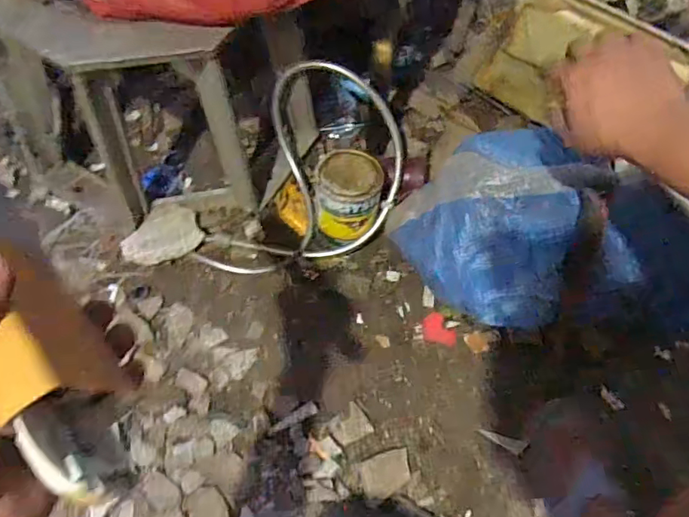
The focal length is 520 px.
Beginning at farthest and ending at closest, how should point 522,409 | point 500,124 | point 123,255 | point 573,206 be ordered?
point 500,124, point 123,255, point 522,409, point 573,206

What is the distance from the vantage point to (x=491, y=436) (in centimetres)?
75.2

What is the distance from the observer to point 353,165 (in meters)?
0.81

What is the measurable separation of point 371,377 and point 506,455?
0.22 metres

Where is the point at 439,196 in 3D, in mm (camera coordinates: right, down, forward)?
(136, -89, 745)

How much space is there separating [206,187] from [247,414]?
43.3 centimetres

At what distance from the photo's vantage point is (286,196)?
90.6 cm

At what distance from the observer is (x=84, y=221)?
0.87 metres

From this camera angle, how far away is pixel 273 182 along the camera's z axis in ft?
3.02

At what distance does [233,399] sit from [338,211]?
32.0cm

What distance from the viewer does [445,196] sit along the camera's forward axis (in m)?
0.73

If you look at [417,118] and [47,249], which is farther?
[417,118]

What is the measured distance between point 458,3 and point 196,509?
1.04 metres

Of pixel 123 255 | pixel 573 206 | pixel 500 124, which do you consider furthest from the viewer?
pixel 500 124

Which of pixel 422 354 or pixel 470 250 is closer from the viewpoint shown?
pixel 470 250

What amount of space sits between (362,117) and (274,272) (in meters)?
0.35

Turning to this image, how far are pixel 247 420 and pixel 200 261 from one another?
27.2 cm

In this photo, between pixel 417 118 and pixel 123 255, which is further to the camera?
pixel 417 118

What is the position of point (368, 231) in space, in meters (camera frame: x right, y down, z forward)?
(0.040, -0.044, 0.848)

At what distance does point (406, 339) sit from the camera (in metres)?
0.81

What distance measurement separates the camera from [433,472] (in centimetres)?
73.1

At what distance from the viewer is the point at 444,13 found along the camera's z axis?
3.500ft

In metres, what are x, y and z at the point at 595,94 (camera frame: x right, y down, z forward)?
(0.201, -0.131, 0.414)
